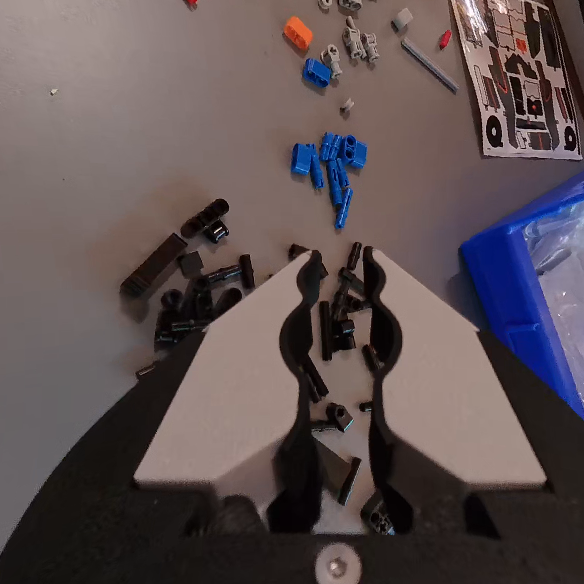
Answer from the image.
From the lens, the surface at (x=247, y=88) is about 8.2 in away.
From the lens, the surface at (x=430, y=496) is about 2.6 in away.
From the lens, the surface at (x=62, y=462) is about 2.8 in away.
From the lens, the surface at (x=192, y=59) is about 7.7 in away.
